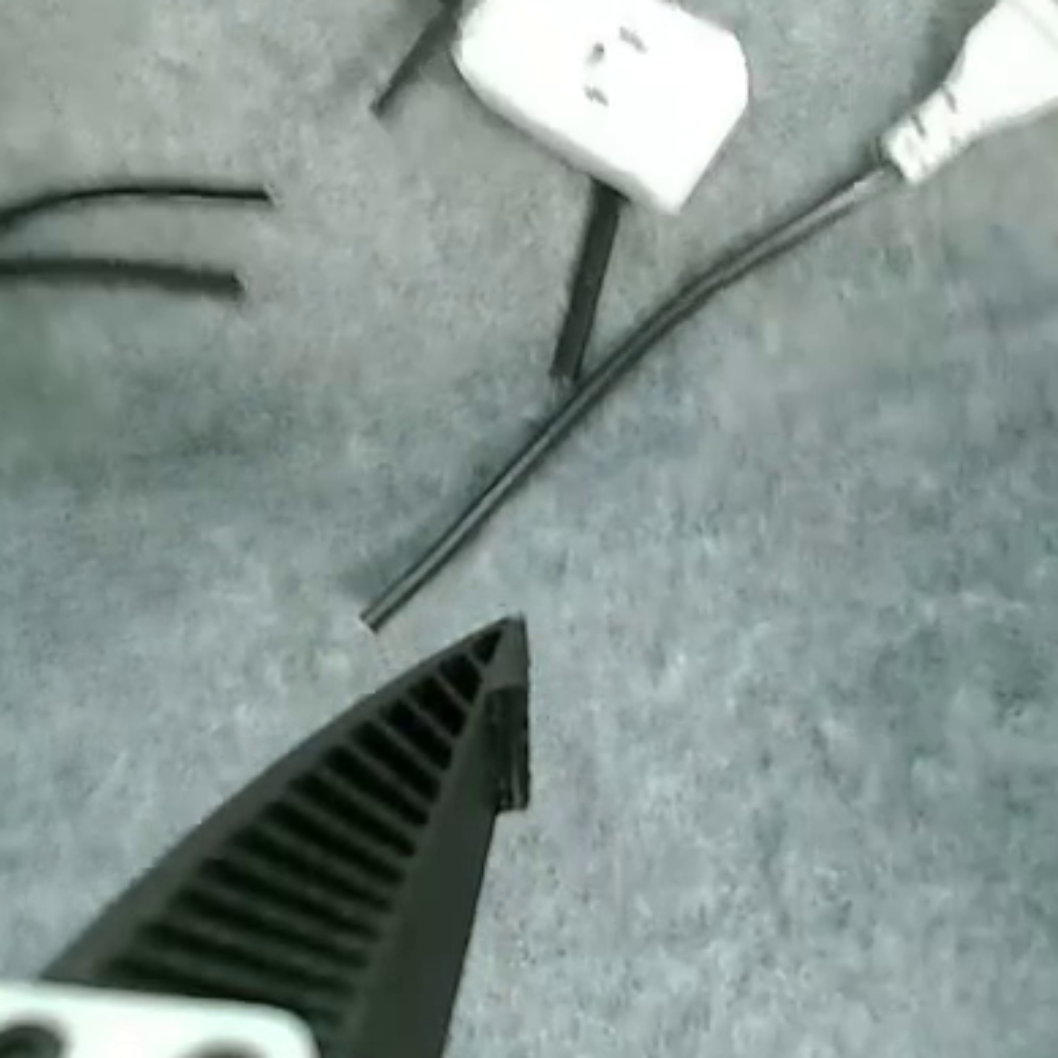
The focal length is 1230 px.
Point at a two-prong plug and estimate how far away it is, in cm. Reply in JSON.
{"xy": [1032, 55], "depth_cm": 22.0}
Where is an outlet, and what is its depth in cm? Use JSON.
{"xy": [583, 55], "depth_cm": 21.9}
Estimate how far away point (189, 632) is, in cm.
24.1
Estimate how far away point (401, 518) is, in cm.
23.8
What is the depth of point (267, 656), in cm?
23.8
